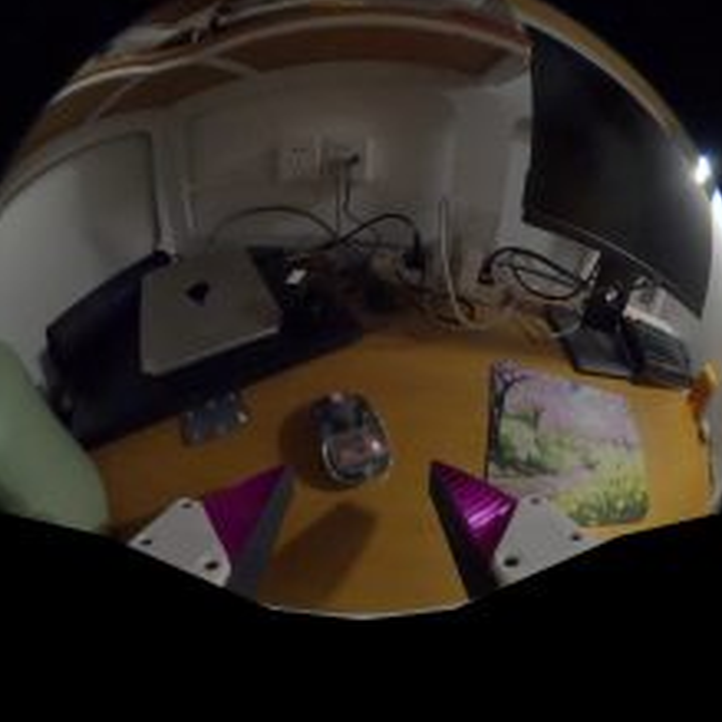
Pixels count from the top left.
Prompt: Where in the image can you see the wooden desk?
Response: [374, 552]

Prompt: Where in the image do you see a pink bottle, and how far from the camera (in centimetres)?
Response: Not in view

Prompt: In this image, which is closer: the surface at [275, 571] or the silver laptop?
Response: surface at [275, 571]

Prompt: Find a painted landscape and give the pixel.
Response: [581, 446]

